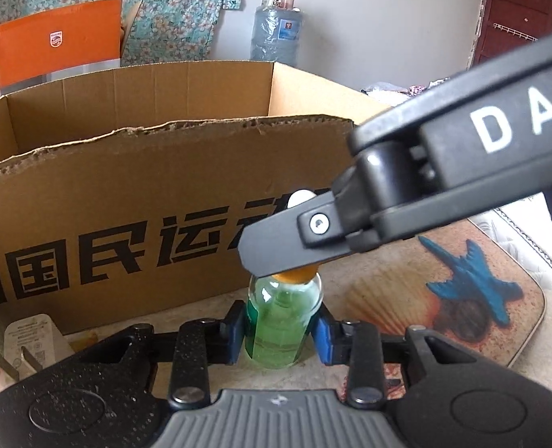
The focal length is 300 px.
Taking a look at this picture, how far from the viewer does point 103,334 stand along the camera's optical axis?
0.152 meters

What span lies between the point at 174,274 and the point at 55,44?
0.995 metres

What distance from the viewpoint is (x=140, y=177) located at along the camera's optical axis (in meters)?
0.112

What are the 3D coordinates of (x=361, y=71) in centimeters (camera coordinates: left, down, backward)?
(-61.4, -111.4, -192.2)

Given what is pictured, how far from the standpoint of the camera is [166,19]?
1.266 meters

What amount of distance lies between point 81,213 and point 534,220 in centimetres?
55.1

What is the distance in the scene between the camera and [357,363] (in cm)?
7.3

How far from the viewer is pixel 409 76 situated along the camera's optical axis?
6.891ft

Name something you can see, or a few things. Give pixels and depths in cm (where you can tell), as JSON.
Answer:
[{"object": "small green glass dropper bottle", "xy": [282, 320]}, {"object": "cardboard box", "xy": [113, 187], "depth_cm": 10.8}, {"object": "seashell-and-starfish printed mat", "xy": [473, 284], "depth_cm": 23.5}, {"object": "white plug adapter", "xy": [29, 344], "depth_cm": 9.1}]

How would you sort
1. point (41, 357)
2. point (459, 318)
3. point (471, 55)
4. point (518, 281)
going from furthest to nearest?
1. point (471, 55)
2. point (518, 281)
3. point (459, 318)
4. point (41, 357)

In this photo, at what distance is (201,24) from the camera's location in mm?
1365

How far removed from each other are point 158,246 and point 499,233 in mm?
528

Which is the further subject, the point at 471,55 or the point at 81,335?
the point at 471,55

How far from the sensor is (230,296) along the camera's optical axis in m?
0.191

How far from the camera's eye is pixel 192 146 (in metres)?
0.115

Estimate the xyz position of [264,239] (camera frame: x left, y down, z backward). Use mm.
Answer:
(4, 5, -100)

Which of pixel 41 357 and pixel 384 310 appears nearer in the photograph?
pixel 41 357
